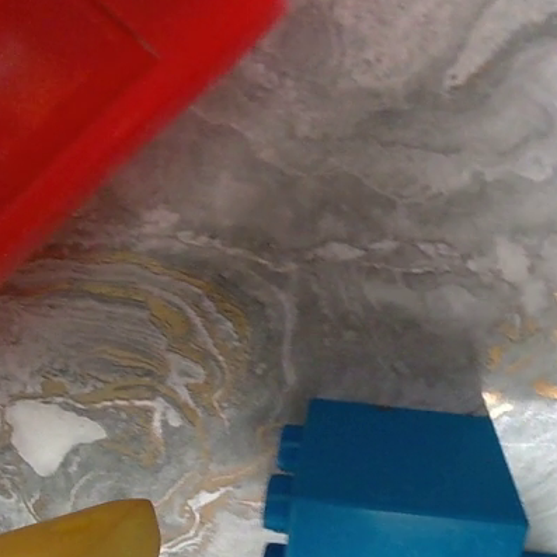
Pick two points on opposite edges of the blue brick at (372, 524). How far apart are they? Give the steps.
Physical span ≈ 4.2 cm
Opposite edges: (266, 513), (524, 540)
Span in the image = √((524 − 266)² + (540 − 513)²) = 259 px
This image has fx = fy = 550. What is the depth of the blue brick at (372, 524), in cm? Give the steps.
Depth = focal length × physical span / span in the image = 550 × 4.2 / 259 = 8.9 cm
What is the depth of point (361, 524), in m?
0.087
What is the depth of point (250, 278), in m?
0.106
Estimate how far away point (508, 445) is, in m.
0.118
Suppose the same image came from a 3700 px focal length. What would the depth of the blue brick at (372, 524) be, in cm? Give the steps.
Depth = focal length × physical span / span in the image = 3700 × 4.2 / 259 = 60.0 cm
